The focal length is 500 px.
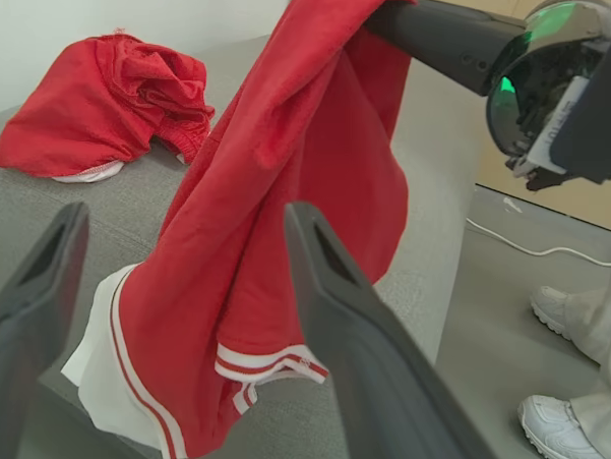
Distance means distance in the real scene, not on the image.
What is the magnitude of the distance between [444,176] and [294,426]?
0.418m

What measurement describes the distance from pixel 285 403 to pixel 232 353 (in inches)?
7.50

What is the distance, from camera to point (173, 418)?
252mm

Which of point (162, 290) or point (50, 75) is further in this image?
point (50, 75)

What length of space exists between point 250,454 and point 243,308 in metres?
0.250

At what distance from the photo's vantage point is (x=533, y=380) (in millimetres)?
985

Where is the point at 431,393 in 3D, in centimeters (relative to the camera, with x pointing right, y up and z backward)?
(1.9, -2.6, -8.5)

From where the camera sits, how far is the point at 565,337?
111.7cm

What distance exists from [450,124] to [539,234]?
765 mm

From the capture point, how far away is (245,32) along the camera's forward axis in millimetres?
1362

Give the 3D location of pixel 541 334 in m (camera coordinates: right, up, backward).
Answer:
(0.456, -0.206, -1.115)

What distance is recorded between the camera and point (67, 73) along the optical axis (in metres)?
0.431

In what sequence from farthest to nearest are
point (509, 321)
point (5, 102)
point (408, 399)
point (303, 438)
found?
point (509, 321)
point (5, 102)
point (303, 438)
point (408, 399)

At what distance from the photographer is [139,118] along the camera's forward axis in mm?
466

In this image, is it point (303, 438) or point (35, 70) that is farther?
point (35, 70)

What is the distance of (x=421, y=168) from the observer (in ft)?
2.238

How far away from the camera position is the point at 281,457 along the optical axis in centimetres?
42.7

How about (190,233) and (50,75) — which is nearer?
(190,233)

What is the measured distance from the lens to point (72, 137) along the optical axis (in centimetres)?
44.4

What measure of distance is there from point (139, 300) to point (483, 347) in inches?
35.70

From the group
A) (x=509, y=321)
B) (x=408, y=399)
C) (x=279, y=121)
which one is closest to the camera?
(x=408, y=399)

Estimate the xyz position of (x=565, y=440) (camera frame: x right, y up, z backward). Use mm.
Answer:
(363, -299, -809)

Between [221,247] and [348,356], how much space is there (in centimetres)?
14.3
